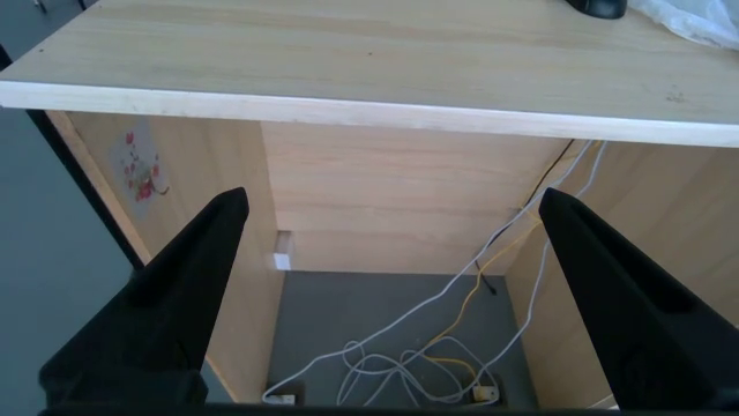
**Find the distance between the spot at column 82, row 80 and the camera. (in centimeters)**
24.4cm.

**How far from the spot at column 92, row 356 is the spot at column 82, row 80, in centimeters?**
24.8cm.

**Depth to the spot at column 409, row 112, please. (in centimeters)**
25.4cm.

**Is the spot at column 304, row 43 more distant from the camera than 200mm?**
Yes.

